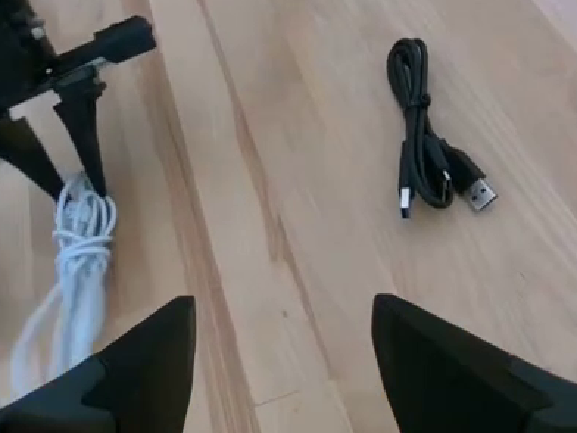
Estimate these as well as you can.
Input: How far away from the viewer does the point at (236, 236) sit?
(A) 58.2cm
(B) 28.9cm
(C) 7.2cm
(D) 14.4cm
Output: B
Input: Nearer to camera: the point at (432, 13), or the point at (470, 349)?
(A) the point at (470, 349)
(B) the point at (432, 13)
Output: A
Input: How much more depth does the point at (495, 100) have than the point at (523, 424)?
(A) 78.4cm
(B) 41.1cm
(C) 21.6cm
(D) 11.3cm
Output: C
Input: Give me the range from the camera to the point at (112, 16).
(A) 57.8cm
(B) 40.5cm
Output: B
Input: What's the distance between the point at (523, 424) and the point at (470, 349)?
(A) 1.8cm
(B) 4.8cm
(C) 7.8cm
(D) 3.0cm
Output: A
Input: I want to know how far the point at (93, 77) is from the camera.
(A) 14.9cm
(B) 27.2cm
(C) 8.1cm
(D) 50.0cm
Output: B
Input: How far is the point at (432, 13) to the point at (112, 16)?
(A) 52.2cm
(B) 102.7cm
(C) 201.8cm
(D) 26.6cm
Output: D
